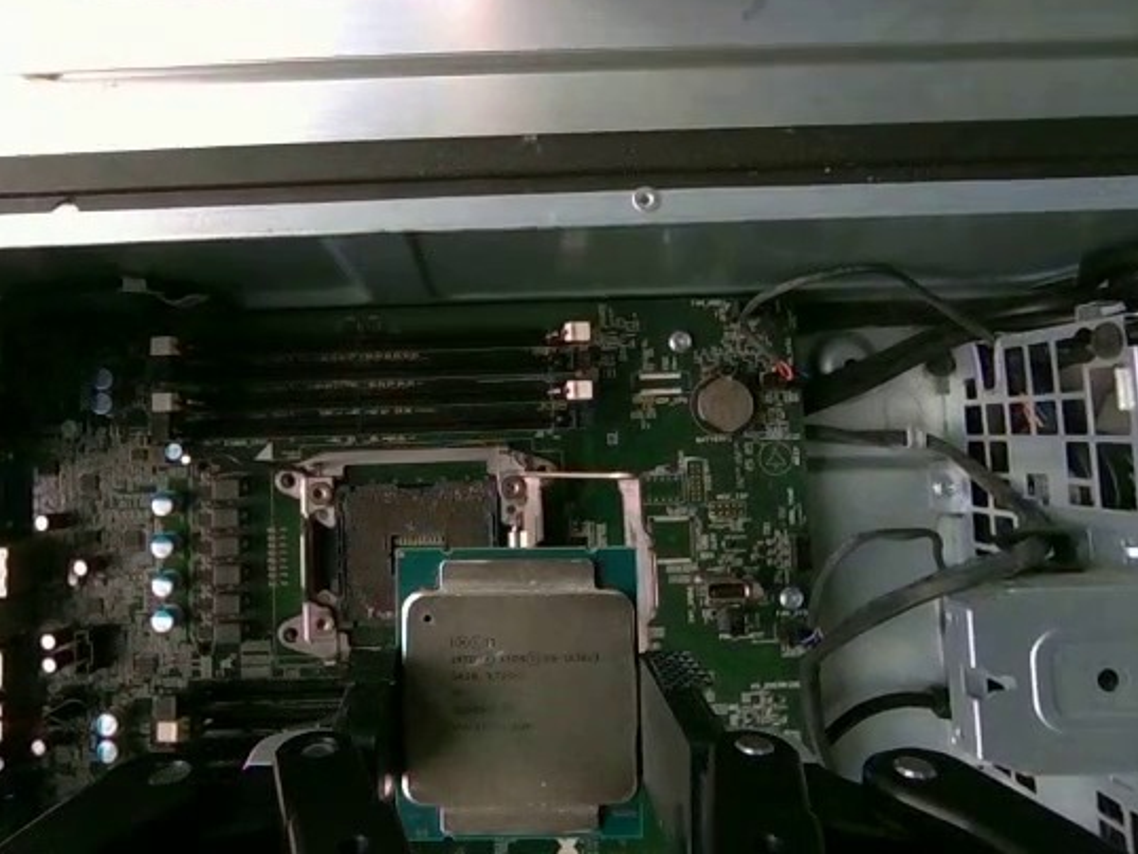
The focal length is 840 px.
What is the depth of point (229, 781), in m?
0.103
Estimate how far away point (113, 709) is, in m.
0.302
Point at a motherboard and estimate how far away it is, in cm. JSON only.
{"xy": [246, 474], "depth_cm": 30.9}
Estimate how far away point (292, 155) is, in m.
0.166
